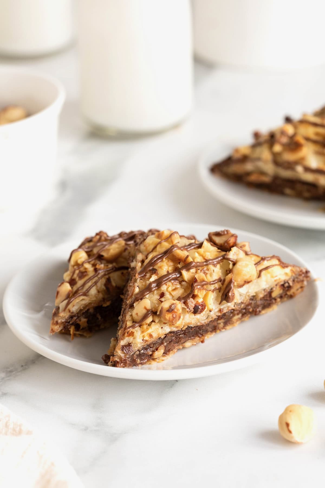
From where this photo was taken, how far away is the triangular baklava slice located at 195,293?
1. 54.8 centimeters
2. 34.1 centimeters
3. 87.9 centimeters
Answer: 2.
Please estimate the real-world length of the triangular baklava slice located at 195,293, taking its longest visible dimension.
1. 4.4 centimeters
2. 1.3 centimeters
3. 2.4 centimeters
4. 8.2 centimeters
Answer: 4.
